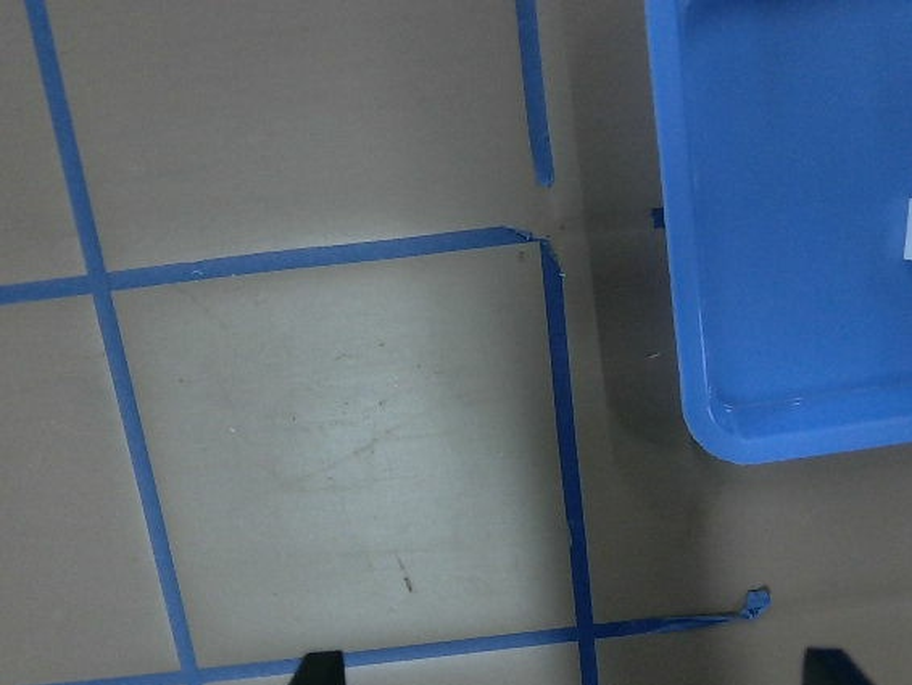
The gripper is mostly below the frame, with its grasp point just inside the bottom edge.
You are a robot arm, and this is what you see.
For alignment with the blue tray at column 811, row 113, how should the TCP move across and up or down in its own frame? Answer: Right by 13.6 cm, up by 17.4 cm.
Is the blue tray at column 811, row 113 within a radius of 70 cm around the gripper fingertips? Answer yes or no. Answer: Yes.
